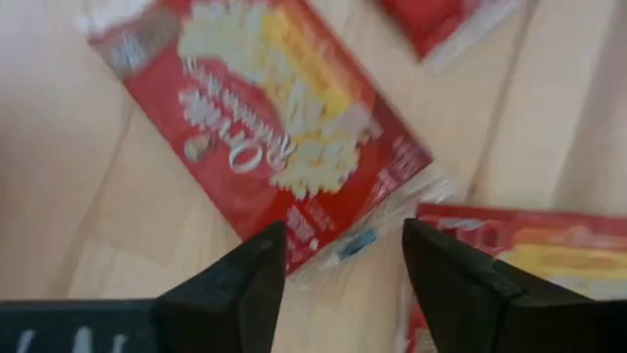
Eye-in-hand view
- Could you check if the popcorn bag at (x=260, y=123) is closer to the camera than 10 inches?
- Yes
- Between the spot at pixel (x=262, y=316) and the spot at pixel (x=559, y=207), what's closest to the camera?
- It looks like the spot at pixel (x=262, y=316) is nearer.
- Tell me the distance between the camera and the spot at pixel (x=492, y=190). I need it in inches. Round it.
- It's roughly 7 inches from the lens.
- Work out how far the spot at pixel (x=300, y=304) is from the camera's viewpoint. I need it in inches. Round it.
- It's 7 inches away.
- What's the depth to the spot at pixel (x=100, y=139)? I need it in inches. Round it.
- Approximately 7 inches.
- distance from the spot at pixel (x=100, y=139) to the popcorn bag at (x=260, y=123)? I need it in inches. Round it.
- It comes to 3 inches.
- Check: the spot at pixel (x=369, y=222) nearer than 20 inches to camera?
- Yes
